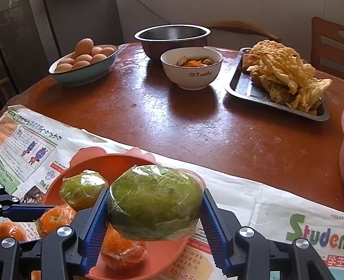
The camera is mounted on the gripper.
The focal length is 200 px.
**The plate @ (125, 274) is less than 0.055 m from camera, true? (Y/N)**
N

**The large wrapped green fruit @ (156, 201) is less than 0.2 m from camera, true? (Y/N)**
Y

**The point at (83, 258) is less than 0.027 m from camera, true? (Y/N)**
N

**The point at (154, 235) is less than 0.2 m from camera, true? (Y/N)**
Y

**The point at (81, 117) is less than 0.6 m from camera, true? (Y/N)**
Y

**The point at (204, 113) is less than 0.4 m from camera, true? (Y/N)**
Y

